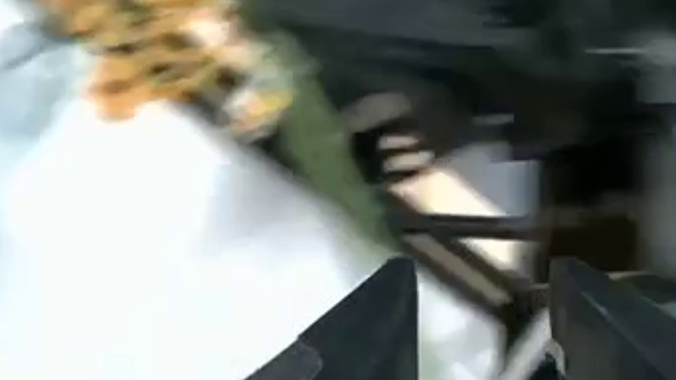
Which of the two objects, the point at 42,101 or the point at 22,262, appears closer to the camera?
the point at 22,262

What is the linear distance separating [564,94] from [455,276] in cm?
71.2

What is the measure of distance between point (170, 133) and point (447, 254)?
1.259 feet

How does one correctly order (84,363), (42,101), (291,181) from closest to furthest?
1. (84,363)
2. (42,101)
3. (291,181)

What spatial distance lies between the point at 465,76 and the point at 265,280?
1.823ft

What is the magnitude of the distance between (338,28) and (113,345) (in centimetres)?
49.2

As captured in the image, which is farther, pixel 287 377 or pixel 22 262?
pixel 22 262

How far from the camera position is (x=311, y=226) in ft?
2.49

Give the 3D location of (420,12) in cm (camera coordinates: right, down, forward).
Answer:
(1.9, -4.1, 14.5)

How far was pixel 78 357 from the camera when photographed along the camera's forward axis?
1.786 ft

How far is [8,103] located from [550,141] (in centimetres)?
58.0

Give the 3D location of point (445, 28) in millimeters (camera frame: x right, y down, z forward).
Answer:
(25, -37, 146)

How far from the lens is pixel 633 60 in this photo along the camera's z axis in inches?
5.80

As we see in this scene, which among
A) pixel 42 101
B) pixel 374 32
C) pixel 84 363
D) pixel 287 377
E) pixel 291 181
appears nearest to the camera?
pixel 287 377

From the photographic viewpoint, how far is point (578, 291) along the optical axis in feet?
0.29

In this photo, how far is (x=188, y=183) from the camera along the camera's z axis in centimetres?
69.1

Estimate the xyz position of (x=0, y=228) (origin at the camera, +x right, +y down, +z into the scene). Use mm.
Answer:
(-272, 31, 563)

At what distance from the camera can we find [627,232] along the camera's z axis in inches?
6.79

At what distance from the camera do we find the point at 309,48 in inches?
5.65

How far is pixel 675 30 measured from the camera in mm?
156

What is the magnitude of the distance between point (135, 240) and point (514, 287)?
530 mm

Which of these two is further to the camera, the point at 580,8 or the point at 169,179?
the point at 169,179

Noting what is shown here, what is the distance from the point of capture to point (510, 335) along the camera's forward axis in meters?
0.85
